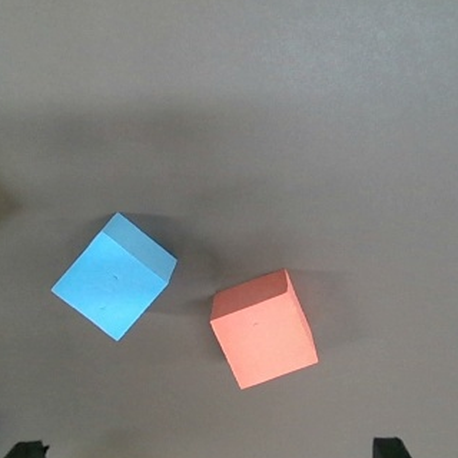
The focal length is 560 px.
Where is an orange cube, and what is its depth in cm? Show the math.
Location: (264, 328)
Opposite edges: (243, 282), (279, 377)
Size in pixels = √((279 − 243)² + (377 − 282)²) = 102 px
Physical size ≈ 7.9 cm
Distance from the camera = focal length × physical size ÷ size in pixels = 560 × 7.9 ÷ 102 = 43.4 cm
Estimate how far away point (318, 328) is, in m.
0.466
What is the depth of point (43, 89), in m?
0.412
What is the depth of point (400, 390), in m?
0.482
